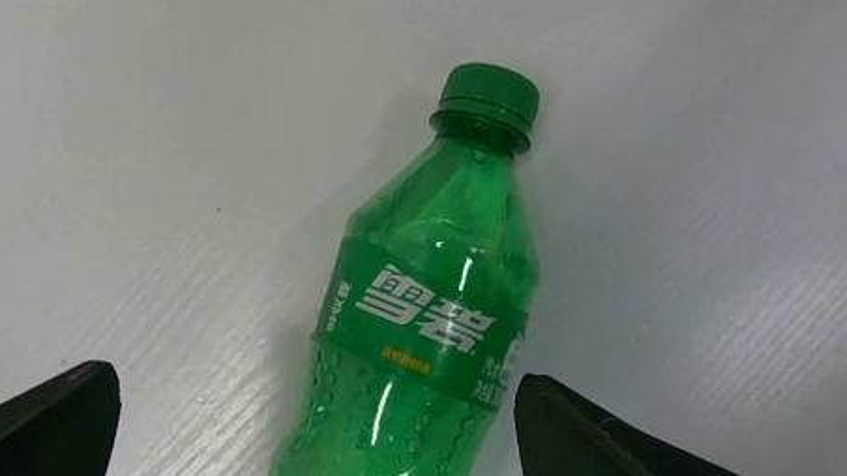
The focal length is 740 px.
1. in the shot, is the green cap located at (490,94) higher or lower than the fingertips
Higher
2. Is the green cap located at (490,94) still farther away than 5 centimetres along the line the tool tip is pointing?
Yes
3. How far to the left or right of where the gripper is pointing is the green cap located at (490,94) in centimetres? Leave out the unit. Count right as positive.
4.8
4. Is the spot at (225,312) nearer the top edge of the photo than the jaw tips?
Yes
